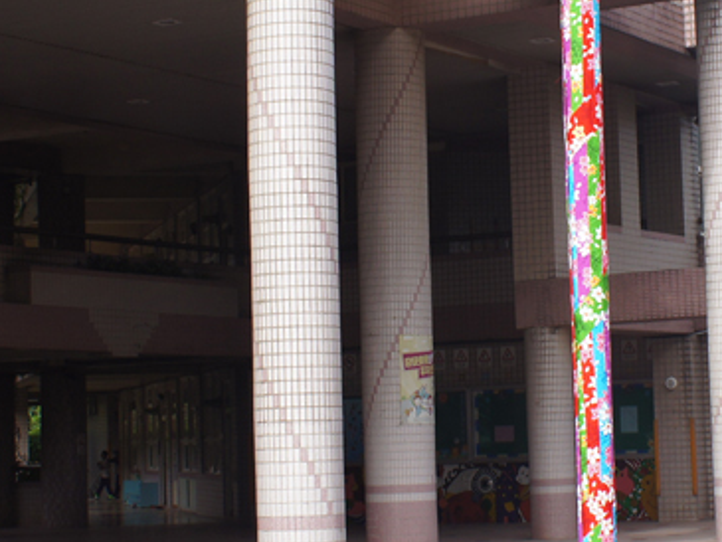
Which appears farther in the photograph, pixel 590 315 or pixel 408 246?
pixel 408 246

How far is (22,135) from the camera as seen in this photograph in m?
28.2

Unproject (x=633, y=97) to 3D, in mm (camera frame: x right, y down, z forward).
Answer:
(4004, -2540, 25310)

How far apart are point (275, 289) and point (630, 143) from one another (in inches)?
532

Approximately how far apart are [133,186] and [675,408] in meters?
11.4

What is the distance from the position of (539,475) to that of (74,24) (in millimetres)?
8370

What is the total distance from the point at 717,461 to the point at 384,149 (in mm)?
5315

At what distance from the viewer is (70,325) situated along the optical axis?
2558 cm

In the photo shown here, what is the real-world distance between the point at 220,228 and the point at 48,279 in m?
6.25

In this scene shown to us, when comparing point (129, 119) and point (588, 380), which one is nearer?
point (588, 380)

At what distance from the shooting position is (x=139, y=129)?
28.2m

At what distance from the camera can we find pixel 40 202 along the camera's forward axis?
3143cm

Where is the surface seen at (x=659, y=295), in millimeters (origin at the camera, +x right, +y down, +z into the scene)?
(3729, 317, 21615)

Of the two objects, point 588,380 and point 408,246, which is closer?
point 588,380

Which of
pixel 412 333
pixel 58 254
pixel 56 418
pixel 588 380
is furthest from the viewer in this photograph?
pixel 56 418

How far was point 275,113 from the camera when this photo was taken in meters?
12.5

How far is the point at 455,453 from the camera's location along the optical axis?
2885 cm

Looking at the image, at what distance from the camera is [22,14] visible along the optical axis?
808 inches

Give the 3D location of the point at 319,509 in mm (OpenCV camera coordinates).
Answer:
(-280, 1668, 12475)

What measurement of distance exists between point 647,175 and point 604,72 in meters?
3.58

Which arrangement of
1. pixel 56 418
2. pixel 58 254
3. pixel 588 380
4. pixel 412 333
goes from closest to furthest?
1. pixel 588 380
2. pixel 412 333
3. pixel 58 254
4. pixel 56 418

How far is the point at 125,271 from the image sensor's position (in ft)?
88.9

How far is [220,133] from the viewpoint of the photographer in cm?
2858
